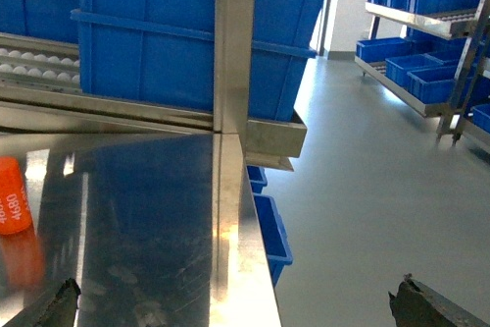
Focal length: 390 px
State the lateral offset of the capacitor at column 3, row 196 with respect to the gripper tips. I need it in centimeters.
left by 23.5

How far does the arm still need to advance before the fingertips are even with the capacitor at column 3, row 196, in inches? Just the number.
12.1

